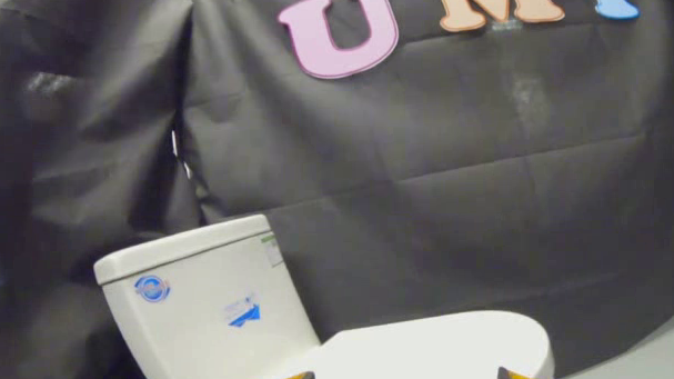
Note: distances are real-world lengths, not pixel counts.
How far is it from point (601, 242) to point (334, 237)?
0.635 metres

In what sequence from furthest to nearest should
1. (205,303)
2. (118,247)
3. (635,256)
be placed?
(635,256)
(118,247)
(205,303)

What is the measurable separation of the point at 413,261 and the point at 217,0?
1.049 meters

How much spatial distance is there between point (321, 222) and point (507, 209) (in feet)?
1.394

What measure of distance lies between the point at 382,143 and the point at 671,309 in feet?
3.095

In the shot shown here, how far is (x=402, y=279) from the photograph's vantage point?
0.797 metres

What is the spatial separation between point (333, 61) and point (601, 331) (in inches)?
40.55

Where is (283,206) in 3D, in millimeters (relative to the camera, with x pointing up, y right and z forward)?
(-43, -128, 863)

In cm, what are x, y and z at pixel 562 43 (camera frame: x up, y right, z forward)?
(43.3, 50.9, 69.5)

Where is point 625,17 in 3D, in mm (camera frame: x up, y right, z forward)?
(580, 706, 635)

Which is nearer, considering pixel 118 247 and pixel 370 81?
pixel 118 247

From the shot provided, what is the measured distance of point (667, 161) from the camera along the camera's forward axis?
0.625m

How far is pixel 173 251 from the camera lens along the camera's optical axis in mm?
498

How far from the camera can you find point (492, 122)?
2.438 ft

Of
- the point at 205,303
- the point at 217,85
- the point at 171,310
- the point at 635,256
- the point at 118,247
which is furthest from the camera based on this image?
the point at 217,85

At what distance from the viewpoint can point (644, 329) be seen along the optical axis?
642 mm

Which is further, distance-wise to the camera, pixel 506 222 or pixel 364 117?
pixel 364 117

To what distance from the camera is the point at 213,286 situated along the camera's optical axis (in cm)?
53.0

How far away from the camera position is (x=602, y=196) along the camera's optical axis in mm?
673

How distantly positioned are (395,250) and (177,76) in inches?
31.28

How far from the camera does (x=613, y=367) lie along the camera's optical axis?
0.615 metres

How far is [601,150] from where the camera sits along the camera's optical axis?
672mm

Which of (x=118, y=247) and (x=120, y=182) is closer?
(x=118, y=247)
